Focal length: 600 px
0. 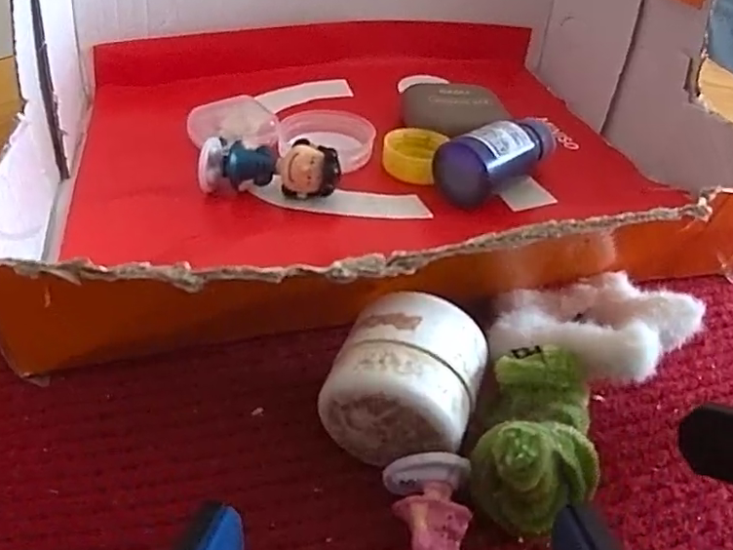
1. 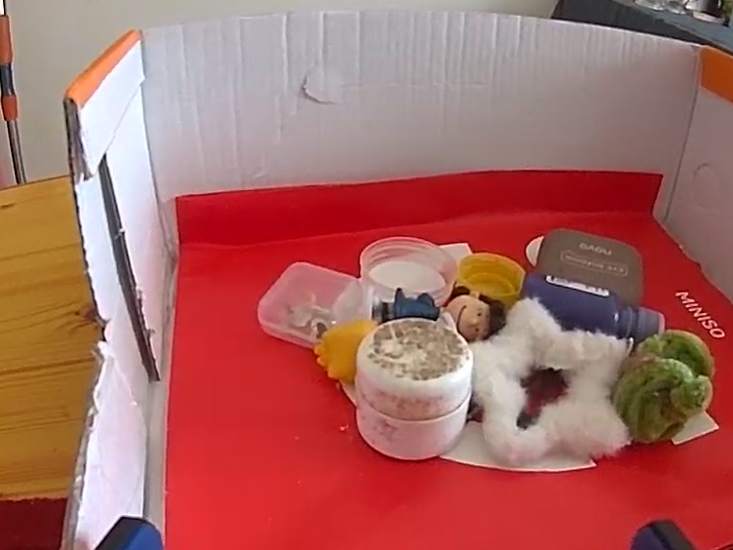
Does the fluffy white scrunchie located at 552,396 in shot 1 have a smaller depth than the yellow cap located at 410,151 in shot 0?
Yes.

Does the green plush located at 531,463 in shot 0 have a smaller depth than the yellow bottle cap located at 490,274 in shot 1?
Yes.

